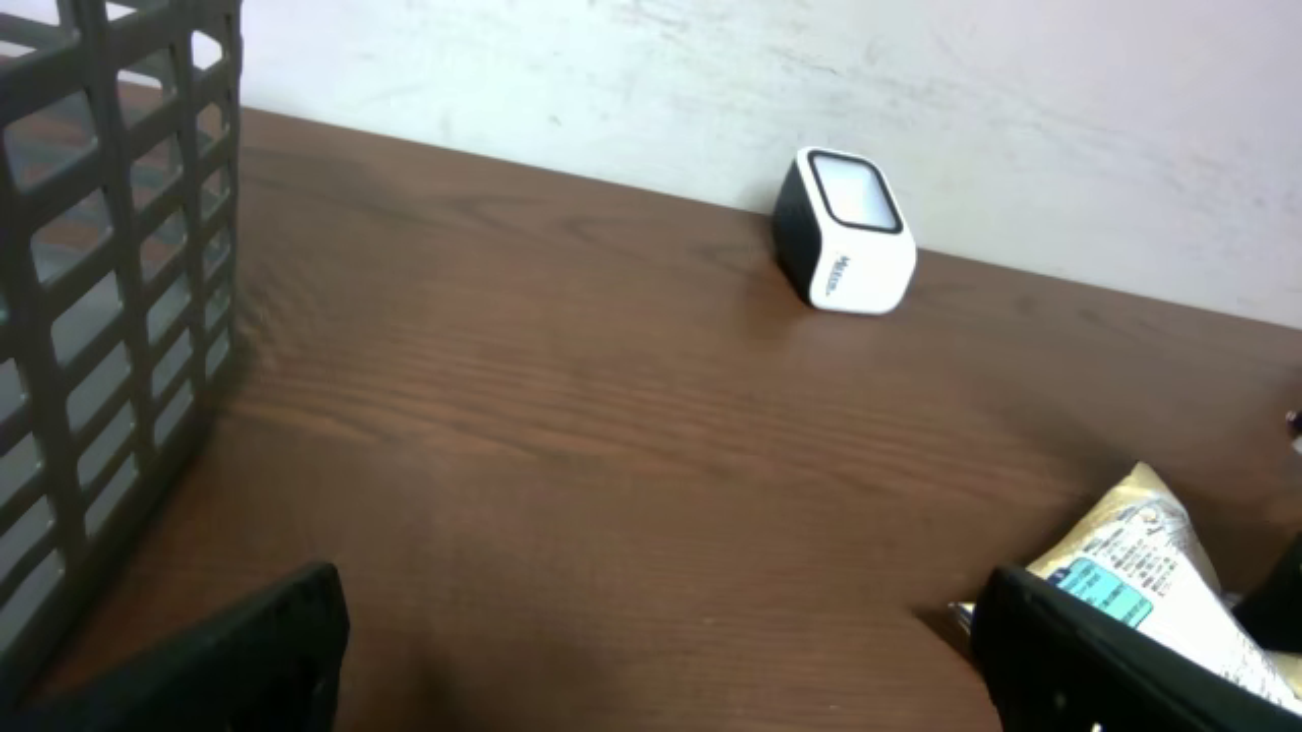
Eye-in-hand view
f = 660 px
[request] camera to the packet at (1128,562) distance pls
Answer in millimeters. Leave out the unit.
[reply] 309
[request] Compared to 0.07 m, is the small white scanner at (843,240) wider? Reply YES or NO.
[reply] YES
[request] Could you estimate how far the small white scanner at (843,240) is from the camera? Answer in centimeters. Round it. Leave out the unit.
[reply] 48
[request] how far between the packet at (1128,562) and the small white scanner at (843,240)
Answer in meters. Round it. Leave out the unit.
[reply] 0.27
